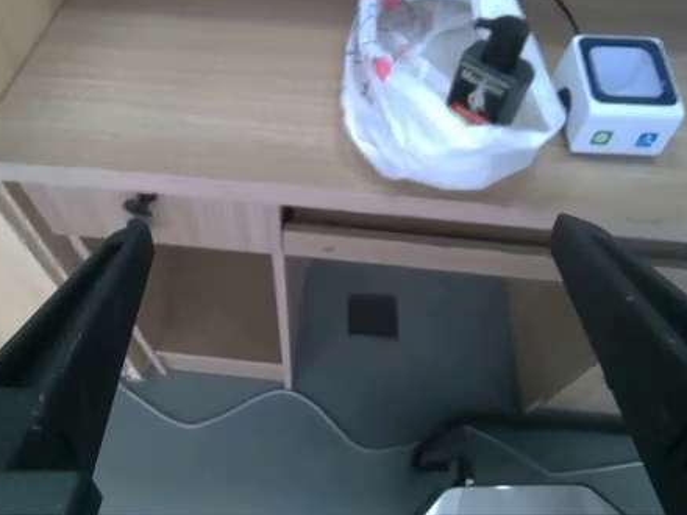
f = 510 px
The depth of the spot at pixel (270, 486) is 99.5 centimetres.
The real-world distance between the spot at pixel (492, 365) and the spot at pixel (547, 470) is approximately 23.0 centimetres.
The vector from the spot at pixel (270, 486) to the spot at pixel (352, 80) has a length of 79.9 centimetres.
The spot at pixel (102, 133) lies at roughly 50.8 centimetres from the camera.
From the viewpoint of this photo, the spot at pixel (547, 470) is 109.3 centimetres away.
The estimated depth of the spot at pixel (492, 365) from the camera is 117.1 centimetres.
